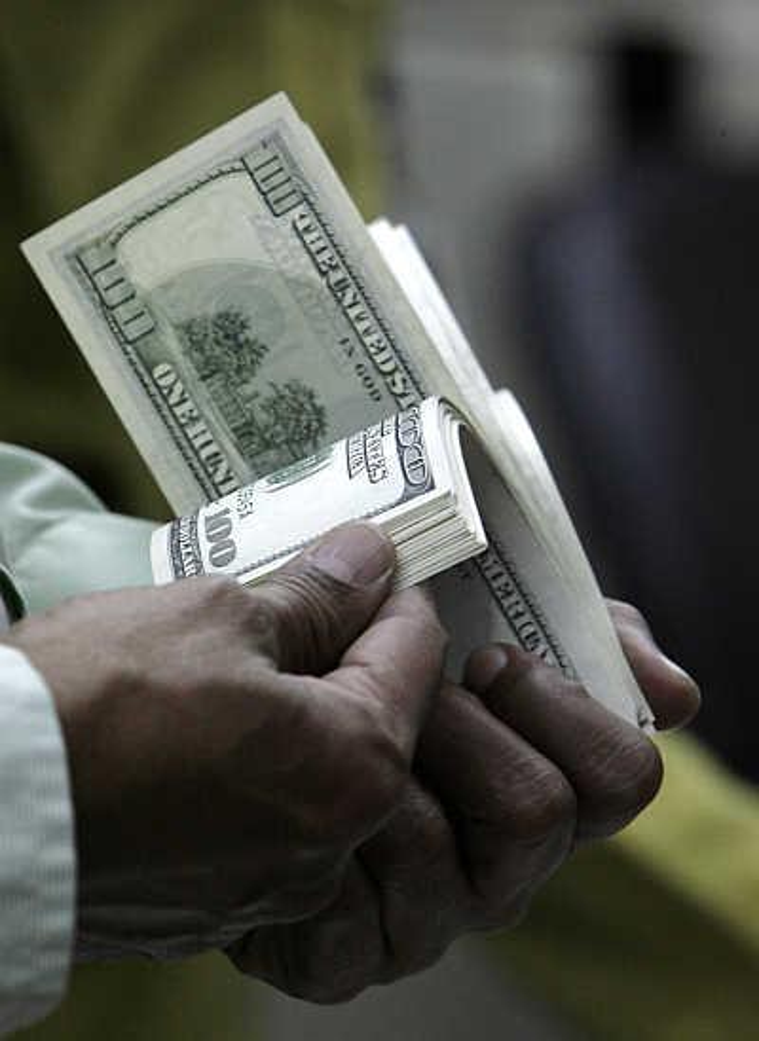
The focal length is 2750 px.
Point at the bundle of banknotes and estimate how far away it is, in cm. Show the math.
Position in the image: (319, 391)
Edge pixels: (114, 192), (649, 715)
Size in the image = sqrt((649 - 114)^2 + (715 - 192)^2) = 748 px
True size: about 15.7 cm
Distance from the camera = focal length * true size / size in the image = 2750 * 15.7 / 748 = 57.7 cm
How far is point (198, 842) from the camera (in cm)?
46.3
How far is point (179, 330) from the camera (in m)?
0.584
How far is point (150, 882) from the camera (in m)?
0.466
